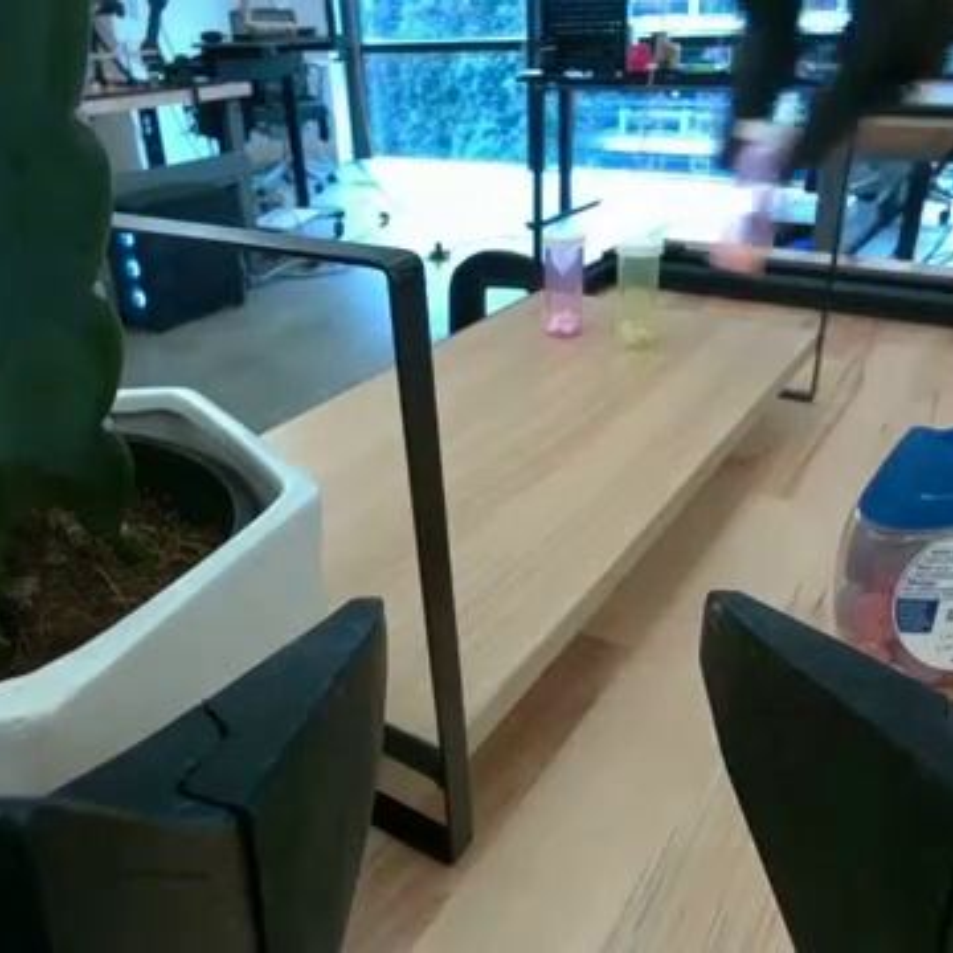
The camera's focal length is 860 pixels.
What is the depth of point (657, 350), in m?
0.503
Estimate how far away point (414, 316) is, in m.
0.175
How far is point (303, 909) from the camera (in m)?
0.072
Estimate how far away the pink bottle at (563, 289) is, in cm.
51.8
